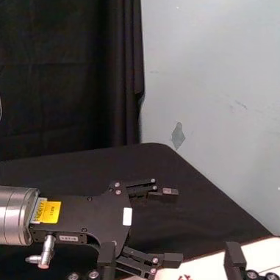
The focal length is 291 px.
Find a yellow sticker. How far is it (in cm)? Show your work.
Location: (50, 211)
Edges: (45, 224), (49, 201)
Apparent span = sqrt((49 - 45)^2 + (224 - 201)^2) = 23 px
Physical span: about 2.4 cm
Distance = focal length * physical span / apparent span = 291 * 2.4 / 23 = 30.4 cm
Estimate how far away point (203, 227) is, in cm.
49.4
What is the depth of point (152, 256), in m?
0.279
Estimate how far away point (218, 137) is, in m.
0.607
